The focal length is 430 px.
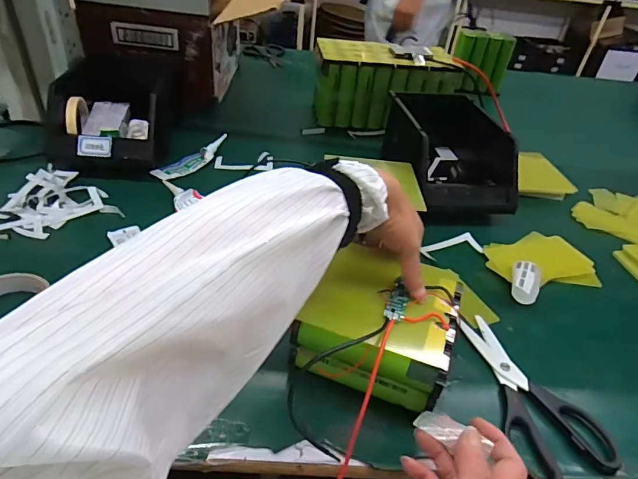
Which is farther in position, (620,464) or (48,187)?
(48,187)

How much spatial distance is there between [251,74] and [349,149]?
44.8 centimetres

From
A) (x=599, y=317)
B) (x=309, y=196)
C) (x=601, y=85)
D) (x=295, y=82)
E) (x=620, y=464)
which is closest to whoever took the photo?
(x=309, y=196)

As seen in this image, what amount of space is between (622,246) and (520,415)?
0.390 metres

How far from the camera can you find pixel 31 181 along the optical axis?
63.6cm

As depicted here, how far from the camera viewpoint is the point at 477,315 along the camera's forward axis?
516 millimetres

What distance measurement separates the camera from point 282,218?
0.904 ft

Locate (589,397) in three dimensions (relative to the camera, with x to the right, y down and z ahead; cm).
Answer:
(27.8, 16.2, 44.6)

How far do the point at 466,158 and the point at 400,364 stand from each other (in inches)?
21.42

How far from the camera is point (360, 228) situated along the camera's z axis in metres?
0.386

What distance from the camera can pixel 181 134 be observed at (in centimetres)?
86.6

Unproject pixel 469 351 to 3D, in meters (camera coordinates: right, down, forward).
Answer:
(0.164, 0.122, 0.472)

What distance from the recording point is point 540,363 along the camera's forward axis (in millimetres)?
472

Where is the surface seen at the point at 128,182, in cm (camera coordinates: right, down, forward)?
(-29.0, -8.6, 66.3)

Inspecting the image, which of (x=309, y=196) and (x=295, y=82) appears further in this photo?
(x=295, y=82)

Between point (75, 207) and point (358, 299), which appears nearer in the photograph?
point (358, 299)

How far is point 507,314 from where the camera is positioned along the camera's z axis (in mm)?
527

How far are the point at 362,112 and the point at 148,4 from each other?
0.441 m

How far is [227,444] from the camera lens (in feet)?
1.225

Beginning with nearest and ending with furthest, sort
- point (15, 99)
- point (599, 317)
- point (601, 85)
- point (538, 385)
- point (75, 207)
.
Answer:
1. point (538, 385)
2. point (599, 317)
3. point (75, 207)
4. point (15, 99)
5. point (601, 85)

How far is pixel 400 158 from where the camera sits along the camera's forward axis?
799 mm

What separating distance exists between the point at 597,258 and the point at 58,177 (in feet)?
2.623

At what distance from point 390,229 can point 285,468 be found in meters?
0.227
